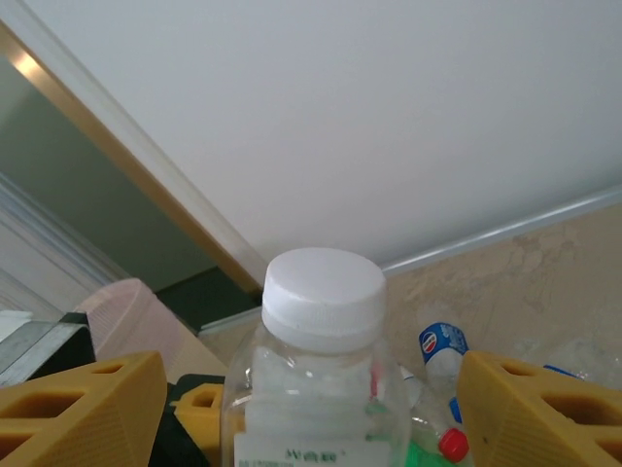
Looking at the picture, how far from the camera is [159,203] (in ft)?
2.754

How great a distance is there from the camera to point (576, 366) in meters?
0.420

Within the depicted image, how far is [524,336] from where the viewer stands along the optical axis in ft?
1.573

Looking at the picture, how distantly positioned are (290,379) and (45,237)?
889mm

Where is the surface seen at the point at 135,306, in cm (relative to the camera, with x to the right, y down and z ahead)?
(-22.9, 10.0, 50.3)

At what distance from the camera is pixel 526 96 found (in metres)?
0.561

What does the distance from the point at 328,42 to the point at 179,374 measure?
1.726 ft

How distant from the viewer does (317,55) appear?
1.913ft

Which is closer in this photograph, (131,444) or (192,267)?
(131,444)

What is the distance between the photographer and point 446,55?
54.8cm

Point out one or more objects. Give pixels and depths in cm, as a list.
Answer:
- bottle (316,389): 11.3 cm

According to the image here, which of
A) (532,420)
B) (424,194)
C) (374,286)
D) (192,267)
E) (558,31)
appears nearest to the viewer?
(532,420)

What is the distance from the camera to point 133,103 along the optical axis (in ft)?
2.289

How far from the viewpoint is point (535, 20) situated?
0.501 metres

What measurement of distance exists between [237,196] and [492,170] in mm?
480

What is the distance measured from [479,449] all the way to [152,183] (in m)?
0.826

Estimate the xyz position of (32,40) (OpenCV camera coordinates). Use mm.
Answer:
(-477, -329, 656)

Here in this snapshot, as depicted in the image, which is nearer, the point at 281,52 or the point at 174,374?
the point at 174,374
